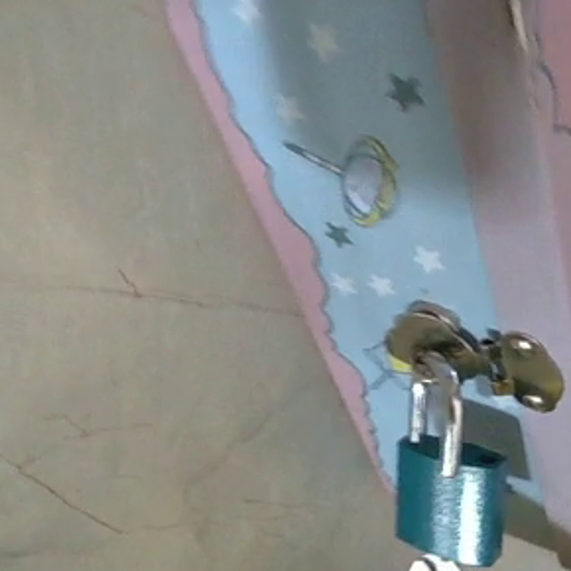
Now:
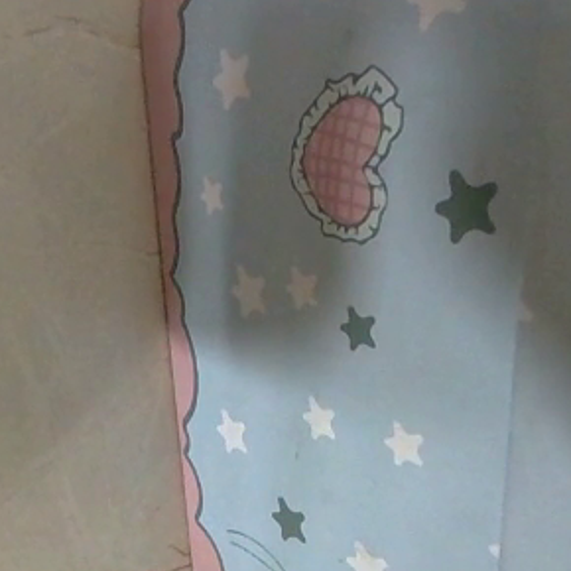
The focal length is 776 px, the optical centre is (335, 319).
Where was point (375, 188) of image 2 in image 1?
moved
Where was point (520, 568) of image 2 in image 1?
moved
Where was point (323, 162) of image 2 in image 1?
moved
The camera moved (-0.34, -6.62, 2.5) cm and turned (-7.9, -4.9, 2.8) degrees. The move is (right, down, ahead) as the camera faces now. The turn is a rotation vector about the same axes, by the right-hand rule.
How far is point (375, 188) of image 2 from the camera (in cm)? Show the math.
Match in image 1: it moved, so can't triangulate
Depth ~ 7.7 cm
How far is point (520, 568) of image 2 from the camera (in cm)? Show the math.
Match in image 1: it moved, so can't triangulate
Depth ~ 7.6 cm
